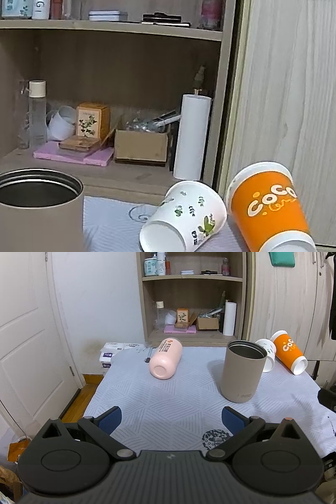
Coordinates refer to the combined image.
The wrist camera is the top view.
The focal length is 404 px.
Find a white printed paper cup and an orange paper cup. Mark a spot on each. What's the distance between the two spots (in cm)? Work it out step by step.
White printed paper cup: at (183, 223), depth ≈ 39.4 cm
Orange paper cup: at (272, 220), depth ≈ 39.8 cm
Offset in the image plane ≈ 9.2 cm
Depth offset = 39.8 - 39.4 = 0.4 cm
Distance = √(offset in the image plane² + depth offset²) = √(9.2² + 0.4²) = 9.2 cm
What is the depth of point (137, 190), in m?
0.810
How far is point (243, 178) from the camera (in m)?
0.475
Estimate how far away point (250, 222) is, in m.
0.423
